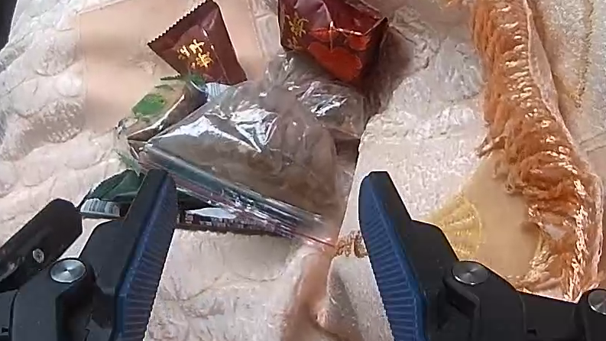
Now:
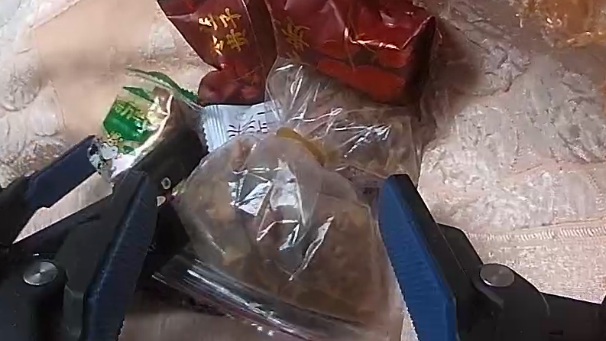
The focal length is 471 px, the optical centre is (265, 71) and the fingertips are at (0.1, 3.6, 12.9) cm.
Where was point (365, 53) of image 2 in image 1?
[341, 37]
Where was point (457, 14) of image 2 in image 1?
[399, 20]
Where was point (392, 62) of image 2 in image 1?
[357, 45]
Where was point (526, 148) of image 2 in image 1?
[434, 99]
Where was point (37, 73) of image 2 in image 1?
[73, 49]
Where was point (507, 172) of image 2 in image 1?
[422, 115]
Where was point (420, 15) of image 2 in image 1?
[378, 19]
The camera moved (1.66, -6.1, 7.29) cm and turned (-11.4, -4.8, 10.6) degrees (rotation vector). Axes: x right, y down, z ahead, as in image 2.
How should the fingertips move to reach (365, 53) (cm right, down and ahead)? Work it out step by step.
Match in image 1: (341, 37)
Lens distortion: small
Without the rotation = (341, 37) rotated by (11.4, 4.8, -10.6) degrees = (369, -79)
Disparity in y = -79 − 53 = -132 px
Pixels from centre = -79 − 71 = -150 px
Depth = (focal length × move down − pixels from centre × move ahead) / disparity = (471 × (-6.1) − (-150) × 7.29) / (-132) = (-2873.1 − (-1093.5)) / (-132) = -1779.6 / (-132) = 13.5 cm
Right of the camera = (x − centre x) × depth / focal length = (365 − 265) × 13.5 / 471 = 2.9 cm
Down from the camera = (y − centre y) × depth / focal length = (53 − 71) × 13.5 / 471 = -0.5 cm
Offset = (right, down, depth) − fingertips = (2.9, -0.5, 13.5) − (0.1, 3.6, 12.9) = (2.8, -4.1, 0.6) cm
Between the fingers? no
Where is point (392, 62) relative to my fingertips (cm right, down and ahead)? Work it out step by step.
Match in image 1: (357, 45)
Lens distortion: small
Without the rotation = (357, 45) rotated by (11.4, 4.8, -10.6) degrees = (387, -74)
Disparity in y = -74 − 62 = -136 px
Pixels from centre = -74 − 71 = -145 px
Depth = (focal length × move down − pixels from centre × move ahead) / disparity = (471 × (-6.1) − (-145) × 7.29) / (-136) = (-2873.1 − (-1057.05)) / (-136) = -1816.05 / (-136) = 13.4 cm
Right of the camera = (x − centre x) × depth / focal length = (392 − 265) × 13.4 / 471 = 3.6 cm
Down from the camera = (y − centre y) × depth / focal length = (62 − 71) × 13.4 / 471 = -0.3 cm
Offset = (right, down, depth) − fingertips = (3.6, -0.3, 13.4) − (0.1, 3.6, 12.9) = (3.5, -3.9, 0.5) cm
Between the fingers? no
